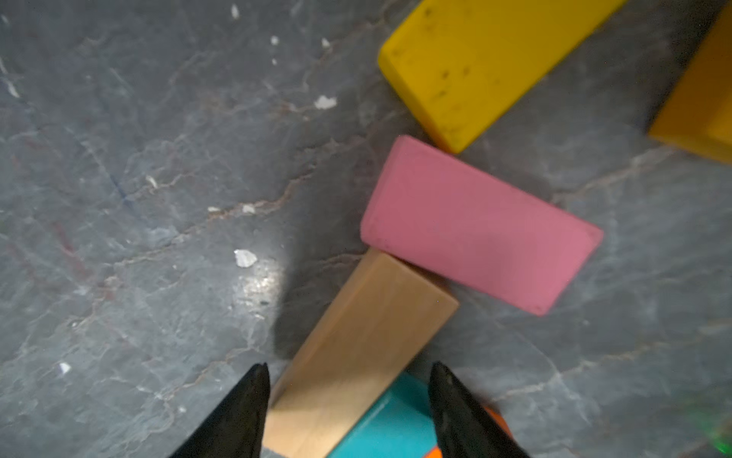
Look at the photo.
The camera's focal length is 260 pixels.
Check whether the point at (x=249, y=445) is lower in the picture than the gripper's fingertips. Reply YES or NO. YES.
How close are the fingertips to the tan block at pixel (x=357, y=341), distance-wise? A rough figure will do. Approximately 2 cm.
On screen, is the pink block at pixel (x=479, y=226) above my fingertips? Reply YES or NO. YES.
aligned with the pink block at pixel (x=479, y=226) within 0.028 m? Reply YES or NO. NO.
